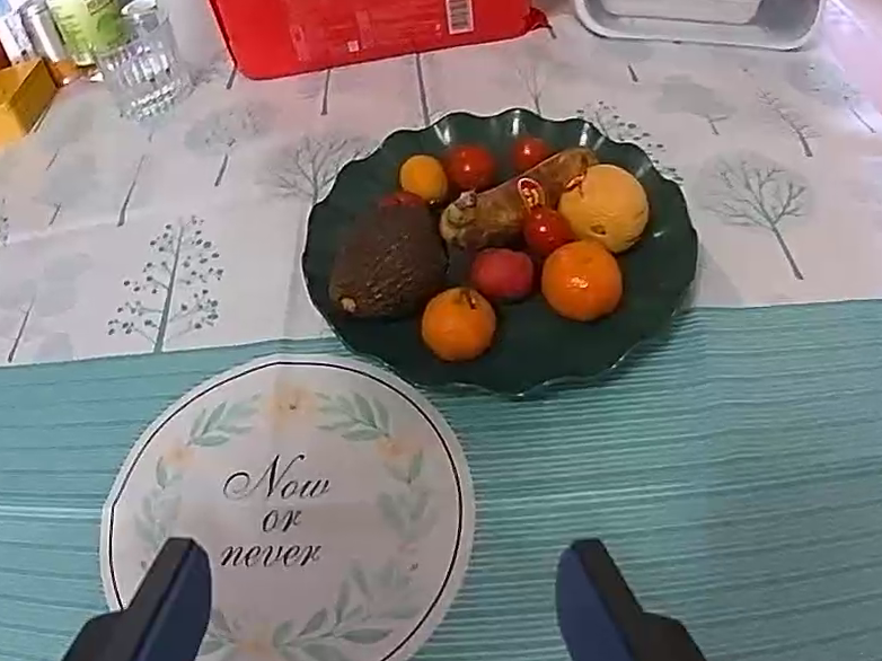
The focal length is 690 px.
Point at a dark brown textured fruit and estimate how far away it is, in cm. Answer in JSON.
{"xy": [389, 263], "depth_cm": 36.6}
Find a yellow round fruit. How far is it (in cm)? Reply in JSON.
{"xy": [602, 206], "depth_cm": 37.6}
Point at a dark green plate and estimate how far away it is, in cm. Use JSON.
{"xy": [539, 350], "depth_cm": 37.1}
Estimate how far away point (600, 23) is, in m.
0.553
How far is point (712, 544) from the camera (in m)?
0.299
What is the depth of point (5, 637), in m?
0.326
